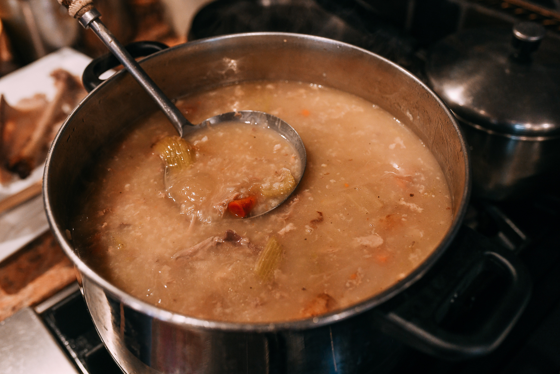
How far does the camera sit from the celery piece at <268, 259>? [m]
0.407m
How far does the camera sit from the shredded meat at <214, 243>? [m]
0.419m
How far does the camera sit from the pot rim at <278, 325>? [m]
0.308m
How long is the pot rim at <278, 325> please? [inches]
8.9in
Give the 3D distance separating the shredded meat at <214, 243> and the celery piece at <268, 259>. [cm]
4.2cm
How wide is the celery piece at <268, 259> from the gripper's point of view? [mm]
14mm
